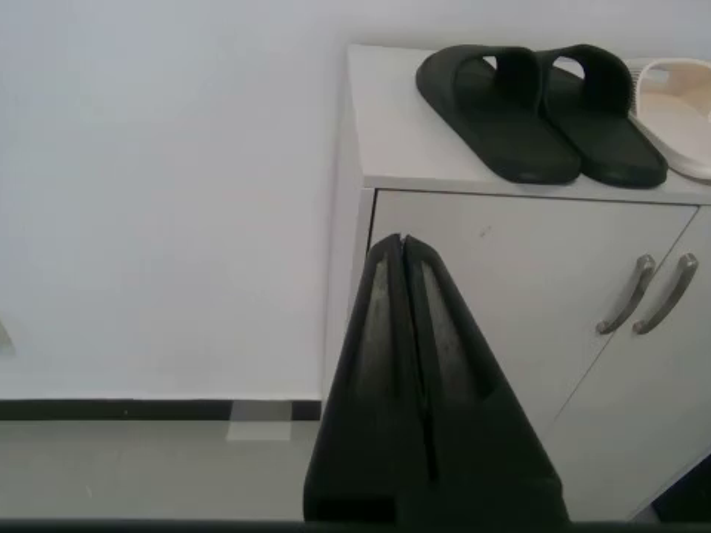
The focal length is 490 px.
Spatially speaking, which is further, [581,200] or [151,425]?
[151,425]

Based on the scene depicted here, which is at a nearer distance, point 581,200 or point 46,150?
point 581,200

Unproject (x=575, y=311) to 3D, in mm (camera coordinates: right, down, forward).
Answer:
(177, 36, 383)

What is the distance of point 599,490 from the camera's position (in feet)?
2.149

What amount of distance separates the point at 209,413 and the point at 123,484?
175 mm

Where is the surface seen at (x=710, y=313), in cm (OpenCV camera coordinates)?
(30.4, 4.0, 40.4)

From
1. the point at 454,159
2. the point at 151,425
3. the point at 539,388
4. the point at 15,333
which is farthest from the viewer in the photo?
the point at 151,425

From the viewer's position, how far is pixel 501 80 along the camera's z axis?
1.230ft

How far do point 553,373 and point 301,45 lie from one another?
0.404 metres

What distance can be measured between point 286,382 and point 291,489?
0.184m

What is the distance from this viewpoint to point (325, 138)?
551 mm

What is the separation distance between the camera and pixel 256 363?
81.4cm

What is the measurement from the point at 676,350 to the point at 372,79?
37.0 centimetres

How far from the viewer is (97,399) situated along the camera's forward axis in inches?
33.17

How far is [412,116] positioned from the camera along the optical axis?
356mm

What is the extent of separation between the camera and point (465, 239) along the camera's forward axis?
12.48 inches

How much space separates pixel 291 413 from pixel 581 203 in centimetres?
73.2

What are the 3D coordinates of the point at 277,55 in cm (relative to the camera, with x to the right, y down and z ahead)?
(-7.9, -21.4, 49.3)

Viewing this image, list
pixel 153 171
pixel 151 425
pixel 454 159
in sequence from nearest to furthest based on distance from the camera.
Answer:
pixel 454 159 → pixel 153 171 → pixel 151 425

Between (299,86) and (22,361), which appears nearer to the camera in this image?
(299,86)

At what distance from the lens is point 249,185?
1.925ft

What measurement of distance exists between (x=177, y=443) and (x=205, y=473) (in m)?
0.077

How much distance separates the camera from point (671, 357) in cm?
44.5
